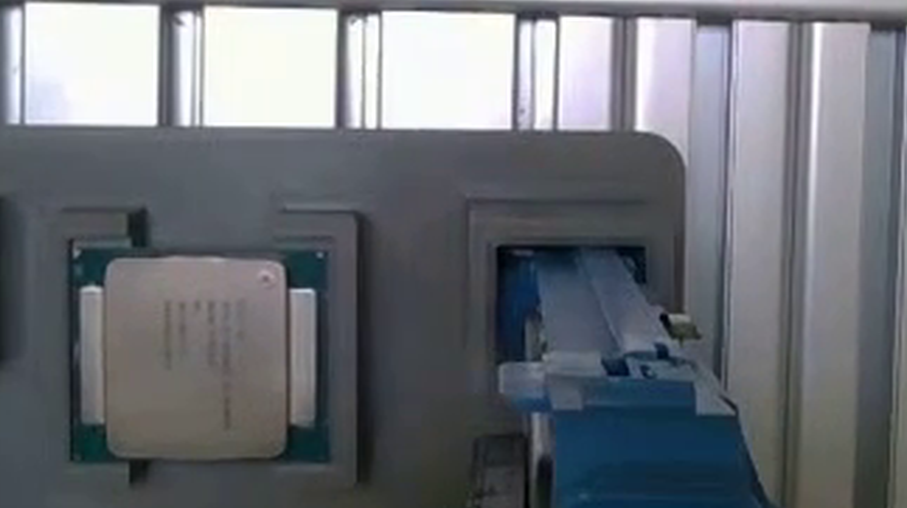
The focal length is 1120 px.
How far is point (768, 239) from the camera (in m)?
0.259
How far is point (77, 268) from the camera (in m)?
0.229
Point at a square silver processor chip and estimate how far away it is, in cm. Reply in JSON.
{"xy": [195, 321], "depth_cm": 22.2}
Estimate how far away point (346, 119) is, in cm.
26.0
